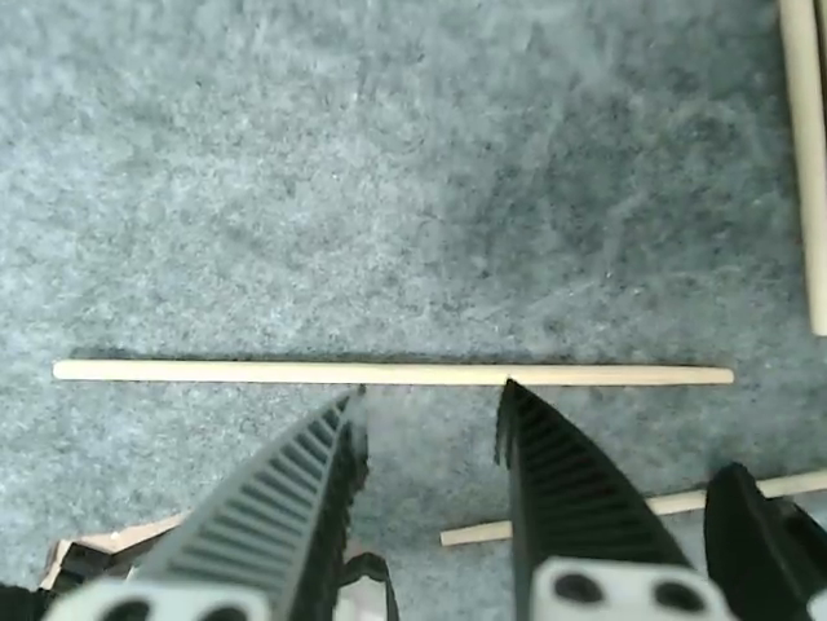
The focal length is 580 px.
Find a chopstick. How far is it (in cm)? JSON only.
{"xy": [389, 373], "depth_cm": 17.2}
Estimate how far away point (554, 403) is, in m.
0.18
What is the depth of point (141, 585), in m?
0.07
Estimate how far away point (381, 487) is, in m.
0.20
